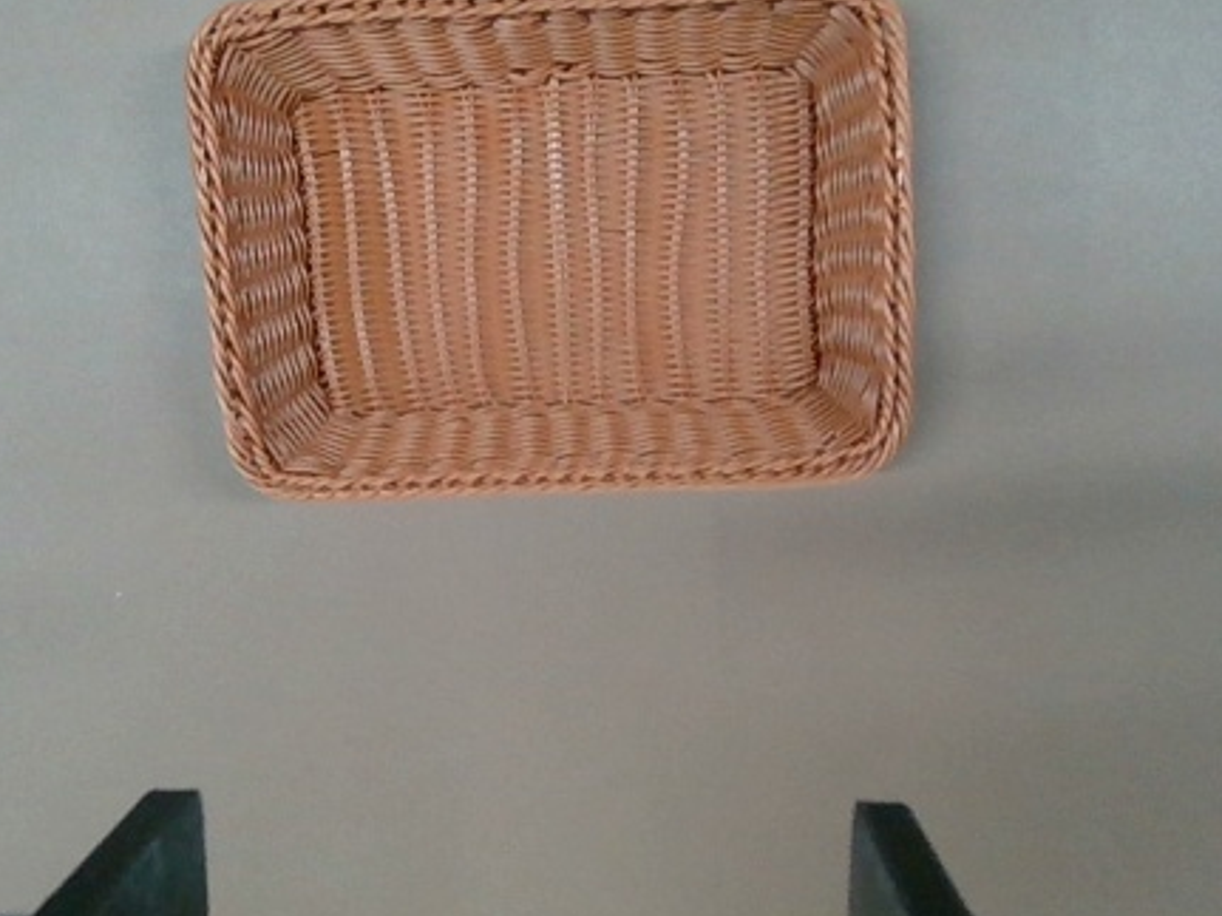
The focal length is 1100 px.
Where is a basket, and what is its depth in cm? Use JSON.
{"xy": [548, 233], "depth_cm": 58.7}
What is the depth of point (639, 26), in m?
0.534
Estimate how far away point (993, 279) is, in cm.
59.1
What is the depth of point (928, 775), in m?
0.642
